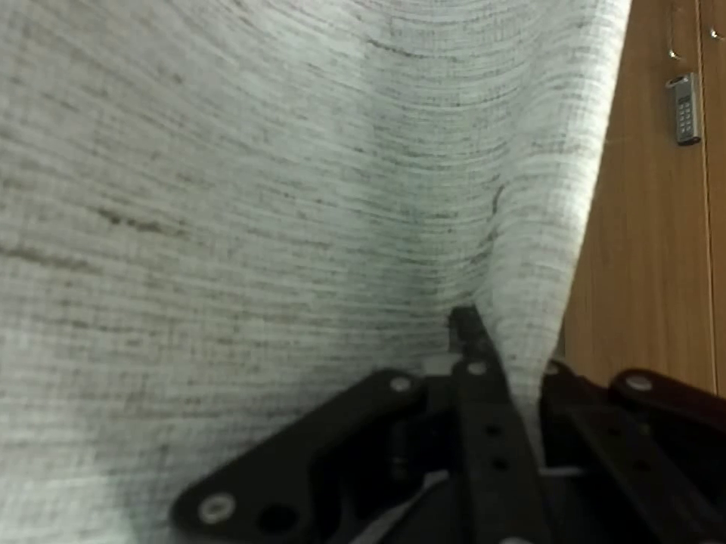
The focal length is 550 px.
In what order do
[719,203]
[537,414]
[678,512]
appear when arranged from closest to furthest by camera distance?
[678,512]
[537,414]
[719,203]

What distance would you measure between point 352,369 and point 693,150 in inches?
43.67

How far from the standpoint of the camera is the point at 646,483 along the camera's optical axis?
0.272 ft

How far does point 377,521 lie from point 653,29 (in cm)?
128.3

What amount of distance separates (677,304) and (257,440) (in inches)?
43.82

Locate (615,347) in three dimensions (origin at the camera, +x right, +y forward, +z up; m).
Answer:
(0.535, 1.162, -0.159)

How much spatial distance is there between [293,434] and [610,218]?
1231 mm

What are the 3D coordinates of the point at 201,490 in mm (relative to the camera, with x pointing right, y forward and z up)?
(-26, 90, -36)

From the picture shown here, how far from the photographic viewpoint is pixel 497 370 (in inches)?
5.04

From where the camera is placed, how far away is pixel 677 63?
1.067 meters

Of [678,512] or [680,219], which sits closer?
[678,512]

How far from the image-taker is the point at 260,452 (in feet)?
0.325

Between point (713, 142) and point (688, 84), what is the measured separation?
13.2 centimetres

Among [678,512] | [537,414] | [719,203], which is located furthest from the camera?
[719,203]

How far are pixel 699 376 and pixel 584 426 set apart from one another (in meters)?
1.085

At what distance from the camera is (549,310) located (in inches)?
5.31

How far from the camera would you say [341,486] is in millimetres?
105

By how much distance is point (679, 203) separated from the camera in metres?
1.056

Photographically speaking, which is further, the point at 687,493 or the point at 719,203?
the point at 719,203

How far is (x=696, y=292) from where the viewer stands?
1018mm

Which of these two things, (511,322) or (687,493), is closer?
(687,493)

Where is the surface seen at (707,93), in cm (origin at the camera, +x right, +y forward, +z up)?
(63.6, 101.4, 33.1)

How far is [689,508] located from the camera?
7.5 centimetres
